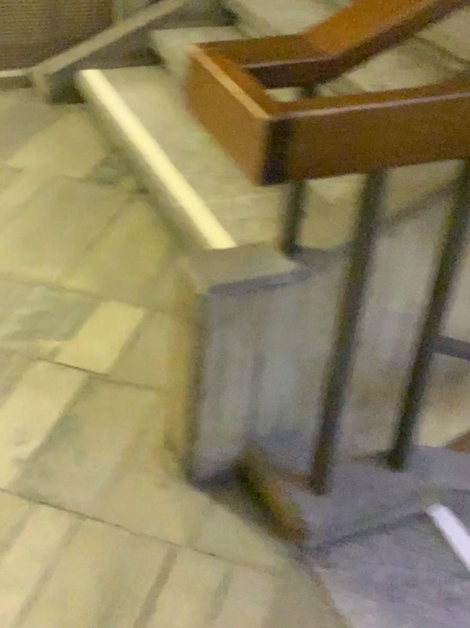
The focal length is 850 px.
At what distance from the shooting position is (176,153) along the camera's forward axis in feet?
9.29

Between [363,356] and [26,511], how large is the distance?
2.57 ft

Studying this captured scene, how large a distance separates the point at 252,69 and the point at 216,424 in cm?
77

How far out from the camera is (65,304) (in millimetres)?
2336

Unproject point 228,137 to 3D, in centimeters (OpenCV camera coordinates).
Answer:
(-1, -29, 139)

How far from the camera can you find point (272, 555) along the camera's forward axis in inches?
68.0

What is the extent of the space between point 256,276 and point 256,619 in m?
0.62

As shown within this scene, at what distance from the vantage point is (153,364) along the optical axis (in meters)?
2.15

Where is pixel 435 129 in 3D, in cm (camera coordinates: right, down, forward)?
(31, -29, 131)

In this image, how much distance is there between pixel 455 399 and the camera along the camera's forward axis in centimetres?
206

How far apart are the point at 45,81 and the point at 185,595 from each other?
247 centimetres

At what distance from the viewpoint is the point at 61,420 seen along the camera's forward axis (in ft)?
6.50

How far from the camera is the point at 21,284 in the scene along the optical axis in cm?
239

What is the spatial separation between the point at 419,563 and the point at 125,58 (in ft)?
8.26

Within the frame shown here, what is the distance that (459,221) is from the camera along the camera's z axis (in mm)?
1584

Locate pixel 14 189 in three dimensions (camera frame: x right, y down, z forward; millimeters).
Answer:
(-745, -419, 2833)

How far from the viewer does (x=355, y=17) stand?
1.42 meters
